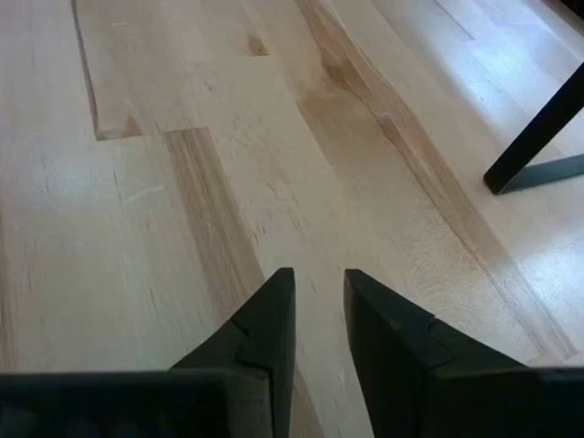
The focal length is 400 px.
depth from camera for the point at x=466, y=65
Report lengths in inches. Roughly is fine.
9 inches
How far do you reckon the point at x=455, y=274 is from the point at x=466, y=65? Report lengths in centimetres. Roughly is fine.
15 centimetres
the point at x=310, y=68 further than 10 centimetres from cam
Yep
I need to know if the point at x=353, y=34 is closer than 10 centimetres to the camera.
Nope
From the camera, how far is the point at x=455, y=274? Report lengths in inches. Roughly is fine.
6 inches
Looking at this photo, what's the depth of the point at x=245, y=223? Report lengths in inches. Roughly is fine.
6 inches
